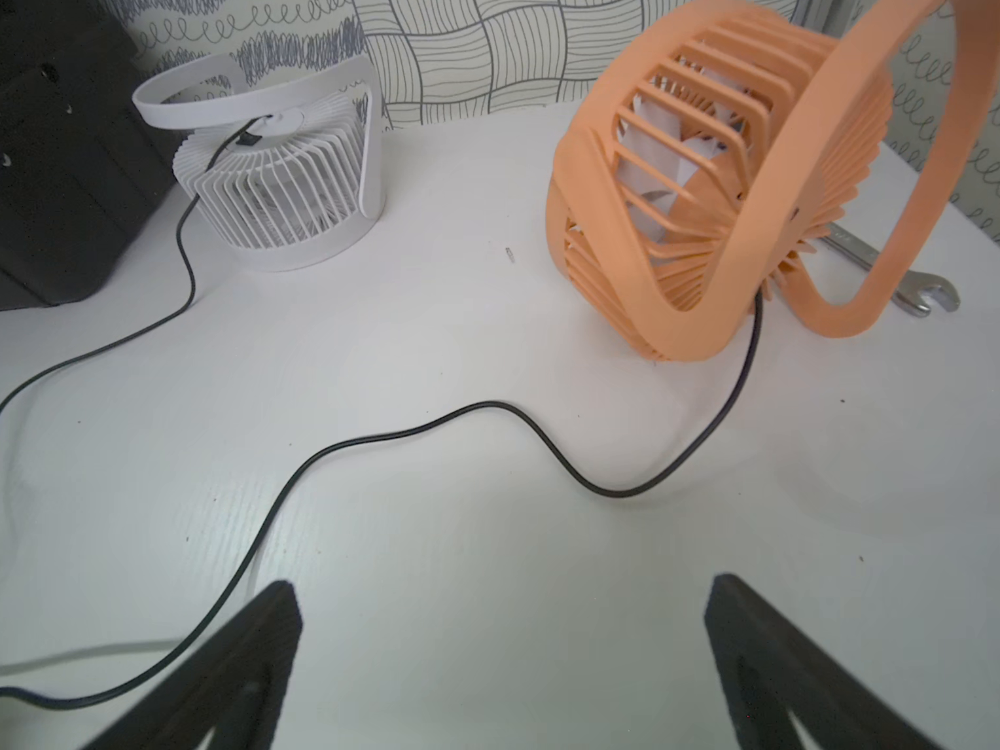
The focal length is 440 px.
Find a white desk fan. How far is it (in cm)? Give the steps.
Position in the image: (289, 193)
Edge pixels: (172, 164), (379, 159)
Size in the image = sqrt((379 - 172)**2 + (164 - 159)**2) = 207 px
Physical size ~ 13.7 cm
Depth = focal length * physical size / size in the image = 440 * 13.7 / 207 = 29.1 cm
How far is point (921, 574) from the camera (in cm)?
16.3
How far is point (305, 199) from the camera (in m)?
0.296
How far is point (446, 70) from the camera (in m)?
0.429
